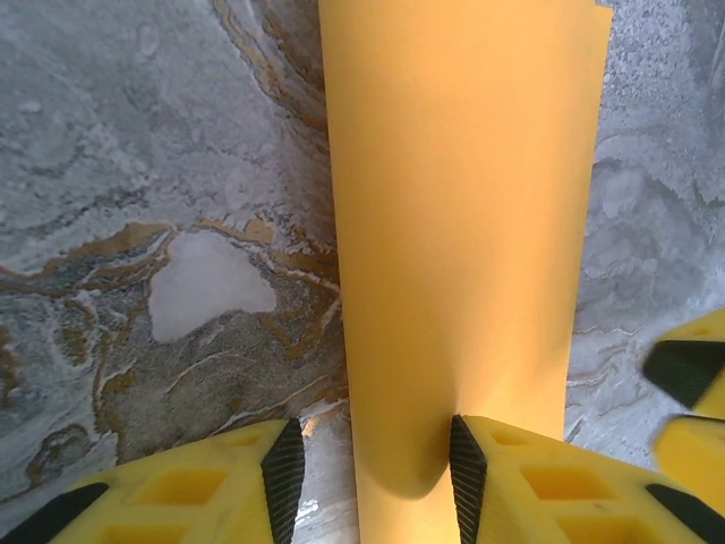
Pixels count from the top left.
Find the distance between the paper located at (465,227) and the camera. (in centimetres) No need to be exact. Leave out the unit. 9
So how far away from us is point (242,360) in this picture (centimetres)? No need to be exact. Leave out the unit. 8
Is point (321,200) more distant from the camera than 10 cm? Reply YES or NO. NO
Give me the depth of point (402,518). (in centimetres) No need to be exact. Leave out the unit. 10
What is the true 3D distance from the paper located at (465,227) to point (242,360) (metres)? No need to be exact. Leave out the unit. 0.05
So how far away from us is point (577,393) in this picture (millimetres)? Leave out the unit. 161
